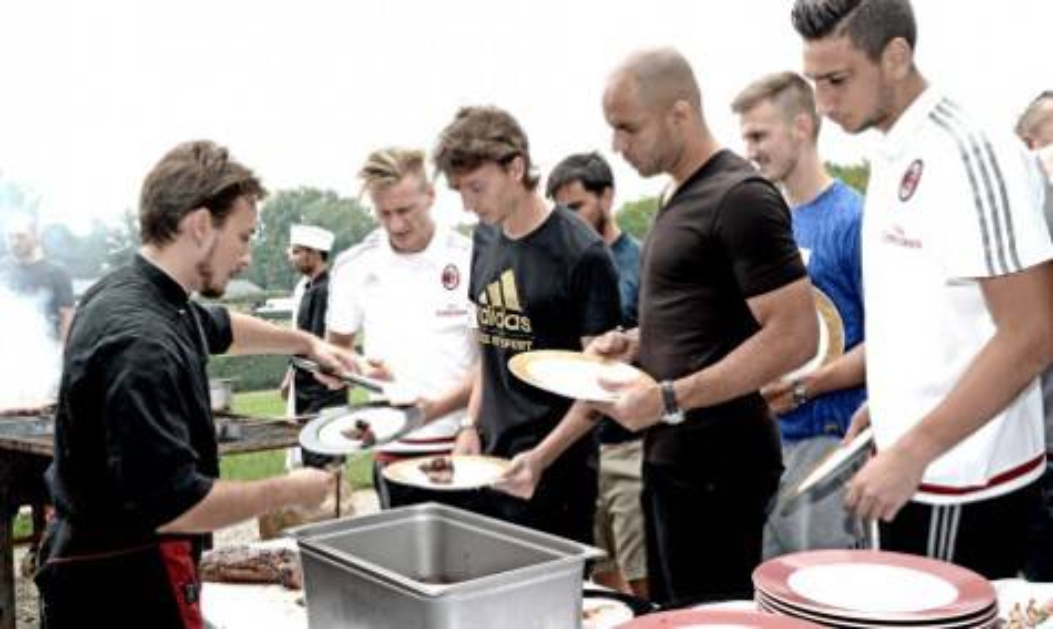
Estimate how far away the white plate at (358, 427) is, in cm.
161.9
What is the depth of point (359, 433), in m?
1.597
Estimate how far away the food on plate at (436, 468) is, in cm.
190.5
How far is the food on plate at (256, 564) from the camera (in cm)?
176.5
